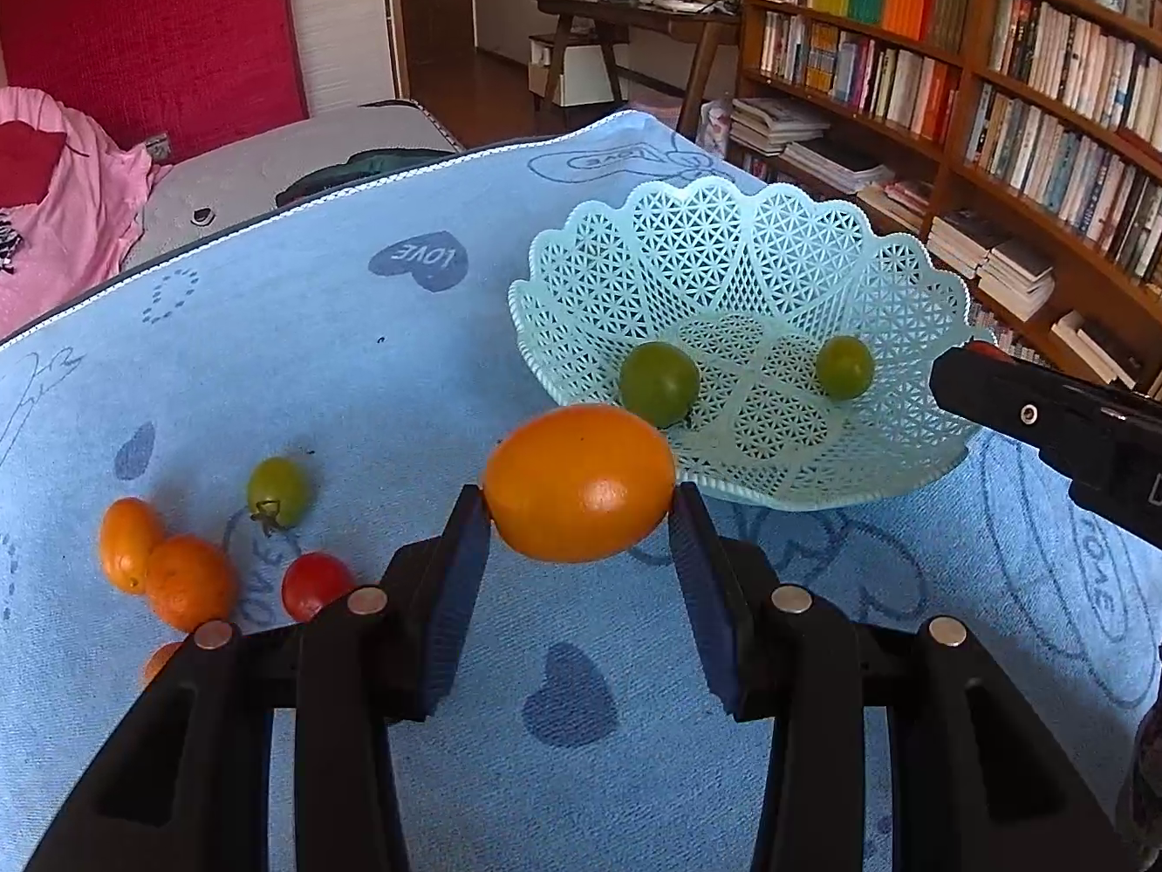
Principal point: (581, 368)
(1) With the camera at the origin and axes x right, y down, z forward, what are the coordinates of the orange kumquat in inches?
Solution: 0.0, 0.9, 4.1
